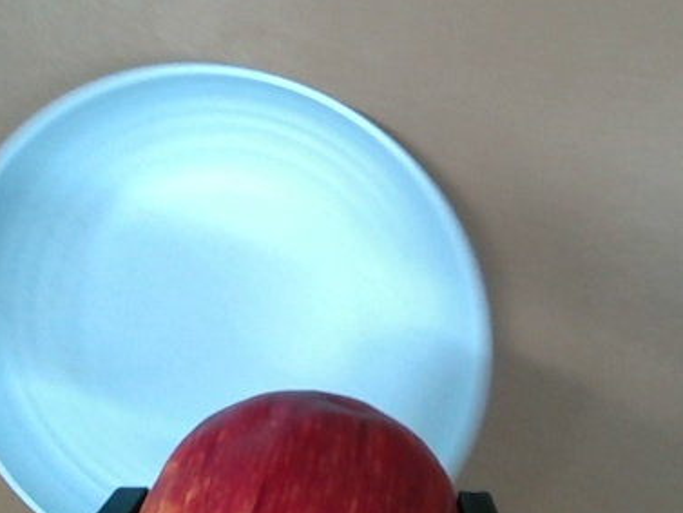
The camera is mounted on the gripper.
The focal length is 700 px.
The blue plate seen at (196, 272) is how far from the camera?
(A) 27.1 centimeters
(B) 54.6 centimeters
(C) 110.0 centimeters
(A) 27.1 centimeters
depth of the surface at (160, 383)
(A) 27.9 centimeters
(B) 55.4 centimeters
(A) 27.9 centimeters
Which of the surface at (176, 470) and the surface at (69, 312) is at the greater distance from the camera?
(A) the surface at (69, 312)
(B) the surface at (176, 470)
(A) the surface at (69, 312)
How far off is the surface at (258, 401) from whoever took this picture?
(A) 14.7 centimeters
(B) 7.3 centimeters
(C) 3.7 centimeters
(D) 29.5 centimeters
(A) 14.7 centimeters
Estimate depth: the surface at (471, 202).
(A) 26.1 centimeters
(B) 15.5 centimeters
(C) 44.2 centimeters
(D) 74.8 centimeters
(A) 26.1 centimeters
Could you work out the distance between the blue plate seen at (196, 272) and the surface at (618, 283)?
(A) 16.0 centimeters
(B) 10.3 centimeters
(A) 16.0 centimeters
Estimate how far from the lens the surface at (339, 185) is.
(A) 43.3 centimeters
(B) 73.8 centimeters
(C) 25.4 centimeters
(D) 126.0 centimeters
(C) 25.4 centimeters
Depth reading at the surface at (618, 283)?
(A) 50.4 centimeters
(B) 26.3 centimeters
(B) 26.3 centimeters
